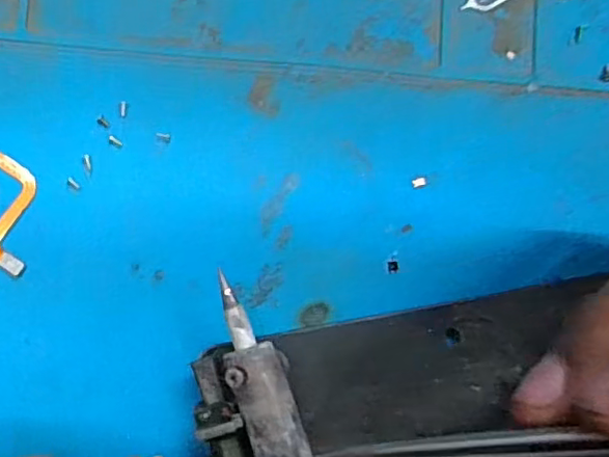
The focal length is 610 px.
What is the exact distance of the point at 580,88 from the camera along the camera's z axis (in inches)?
6.65

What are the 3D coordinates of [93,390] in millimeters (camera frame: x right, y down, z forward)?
(-48, 37, 130)

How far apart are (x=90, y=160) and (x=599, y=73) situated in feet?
0.418

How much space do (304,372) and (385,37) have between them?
0.276ft

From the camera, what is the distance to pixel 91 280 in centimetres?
13.3

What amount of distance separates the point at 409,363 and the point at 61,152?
0.308 feet

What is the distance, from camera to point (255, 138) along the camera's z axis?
0.487ft

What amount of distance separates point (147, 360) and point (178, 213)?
1.39 inches

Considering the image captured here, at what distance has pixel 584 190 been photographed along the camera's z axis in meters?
0.164

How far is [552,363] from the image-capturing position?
10.4 cm

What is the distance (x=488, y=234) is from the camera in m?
0.158

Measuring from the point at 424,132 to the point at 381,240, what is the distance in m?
0.029

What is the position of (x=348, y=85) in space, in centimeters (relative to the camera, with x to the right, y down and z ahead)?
(1.0, -3.5, 15.5)

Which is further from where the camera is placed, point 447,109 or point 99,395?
point 447,109

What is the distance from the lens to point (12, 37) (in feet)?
0.451

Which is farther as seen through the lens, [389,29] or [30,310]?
[389,29]

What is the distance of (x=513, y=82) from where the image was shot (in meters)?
0.165

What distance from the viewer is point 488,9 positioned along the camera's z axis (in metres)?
0.166

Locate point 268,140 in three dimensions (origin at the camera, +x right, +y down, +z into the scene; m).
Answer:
(-0.009, -0.021, 0.149)

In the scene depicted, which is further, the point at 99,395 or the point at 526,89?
the point at 526,89

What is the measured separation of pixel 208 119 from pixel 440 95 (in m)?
0.058
